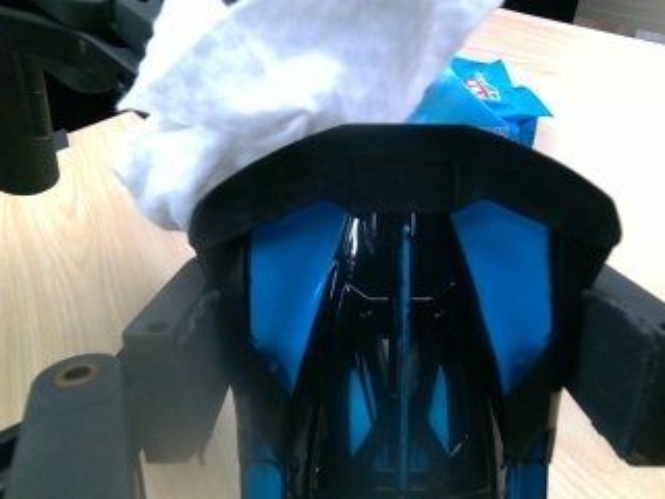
Q: Need depth of point column 177, row 346 from the camera.
A: 6.7 centimeters
Q: Need depth of point column 451, row 194 from the camera.
A: 6.7 centimeters
Q: Need depth of point column 593, row 121 from the camera.
A: 33.5 centimeters
Q: Need depth of point column 630, row 294 from the camera.
A: 7.2 centimeters
Q: Need depth of point column 462, row 75 from the camera.
A: 33.2 centimeters
Q: Need depth of point column 258, row 86 from the camera.
A: 8.1 centimeters
